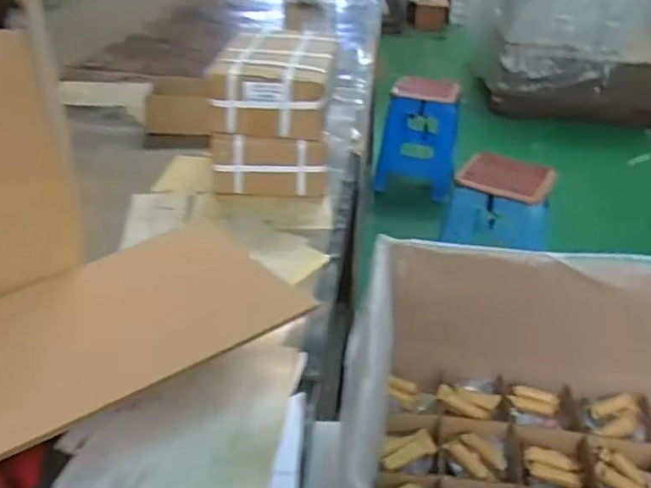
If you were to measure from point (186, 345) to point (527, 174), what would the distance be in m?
1.540

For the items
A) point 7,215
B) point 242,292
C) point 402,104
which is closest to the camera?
point 242,292

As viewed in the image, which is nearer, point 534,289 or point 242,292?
point 242,292

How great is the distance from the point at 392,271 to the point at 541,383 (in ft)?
1.023

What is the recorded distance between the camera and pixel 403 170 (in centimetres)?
269.9

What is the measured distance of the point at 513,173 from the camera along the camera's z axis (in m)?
1.994

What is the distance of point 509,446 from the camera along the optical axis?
0.804 metres

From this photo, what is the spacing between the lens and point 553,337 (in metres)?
0.871

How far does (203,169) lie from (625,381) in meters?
0.833

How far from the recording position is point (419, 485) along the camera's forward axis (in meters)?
0.753

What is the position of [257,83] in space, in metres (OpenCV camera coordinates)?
(-0.120, -0.282, 1.049)

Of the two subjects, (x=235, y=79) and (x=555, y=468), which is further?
(x=235, y=79)

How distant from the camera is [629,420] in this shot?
855mm

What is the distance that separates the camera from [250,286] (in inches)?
29.53

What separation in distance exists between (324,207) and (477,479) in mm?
529

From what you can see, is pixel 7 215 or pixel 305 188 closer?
pixel 7 215

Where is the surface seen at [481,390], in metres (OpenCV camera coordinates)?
(0.232, 0.217, 0.906)

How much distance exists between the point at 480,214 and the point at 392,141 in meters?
0.875

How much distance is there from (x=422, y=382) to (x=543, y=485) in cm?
21.7

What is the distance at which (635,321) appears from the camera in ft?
2.697

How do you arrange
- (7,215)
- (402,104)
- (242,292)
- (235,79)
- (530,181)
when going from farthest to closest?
(402,104), (530,181), (235,79), (7,215), (242,292)

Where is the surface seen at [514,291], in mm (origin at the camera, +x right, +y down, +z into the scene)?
(255, 63, 826)

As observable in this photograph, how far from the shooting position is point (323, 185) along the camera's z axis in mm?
1122
